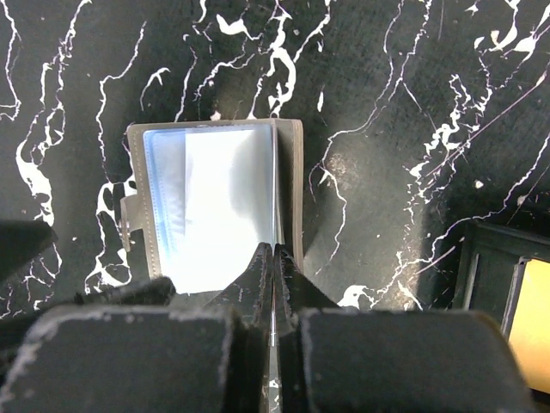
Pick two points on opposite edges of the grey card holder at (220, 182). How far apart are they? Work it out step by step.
True span ~ 11.0 cm
Opposite edges: (120, 206), (302, 206)
Span in pixels = 302 - 120 = 182 px
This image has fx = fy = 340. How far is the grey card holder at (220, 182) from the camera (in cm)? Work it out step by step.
Distance from the camera = focal length * true span / span in pixels = 340 * 11.0 / 182 = 20.5 cm
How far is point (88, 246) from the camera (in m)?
0.218
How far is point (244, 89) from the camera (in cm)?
18.6
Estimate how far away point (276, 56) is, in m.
0.180
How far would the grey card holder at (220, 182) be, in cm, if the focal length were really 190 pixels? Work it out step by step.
Distance from the camera = focal length * true span / span in pixels = 190 * 11.0 / 182 = 11.5 cm
